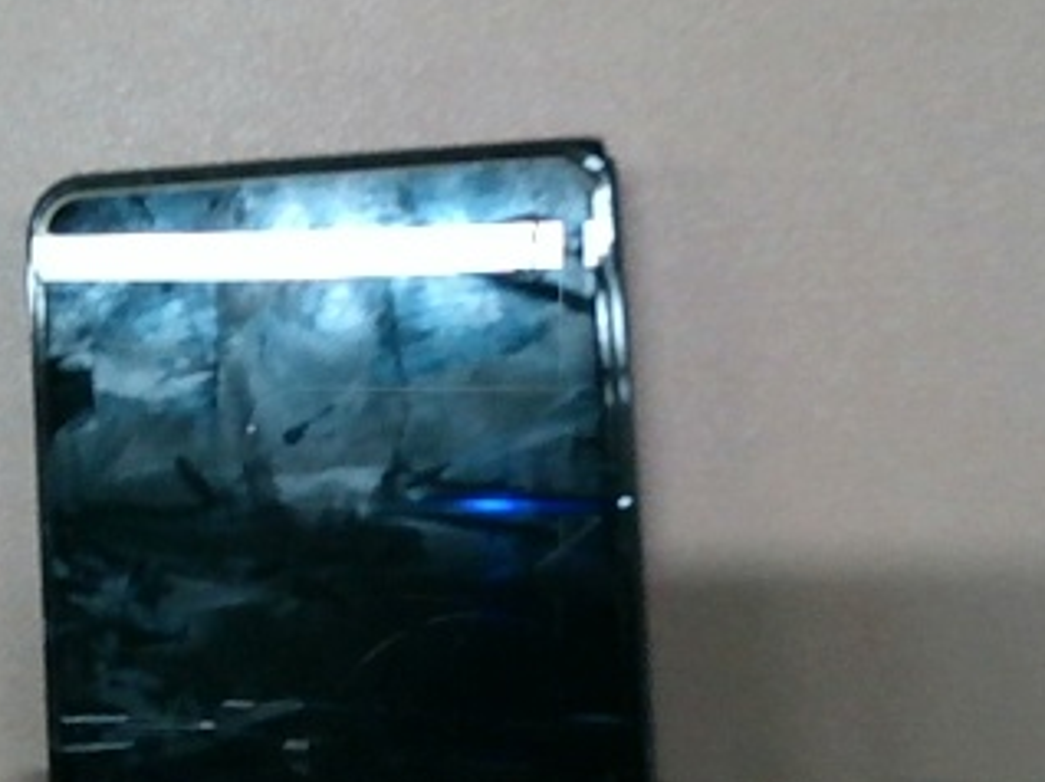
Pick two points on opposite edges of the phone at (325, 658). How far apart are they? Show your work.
Physical size ≈ 7.1 cm
Edges: (46, 676), (643, 639)
Apparent size = √((643 - 46)² + (676 - 639)²) = 598 px
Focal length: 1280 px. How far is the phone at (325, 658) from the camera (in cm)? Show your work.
Distance = focal length · physical size / apparent size = 1280 · 7.1 / 598 = 15.2 cm
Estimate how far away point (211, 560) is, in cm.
15.2
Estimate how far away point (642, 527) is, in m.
0.159
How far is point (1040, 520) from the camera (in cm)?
15.7
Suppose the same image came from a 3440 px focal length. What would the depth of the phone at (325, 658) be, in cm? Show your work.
Distance = focal length · physical size / apparent size = 3440 · 7.1 / 598 = 40.8 cm
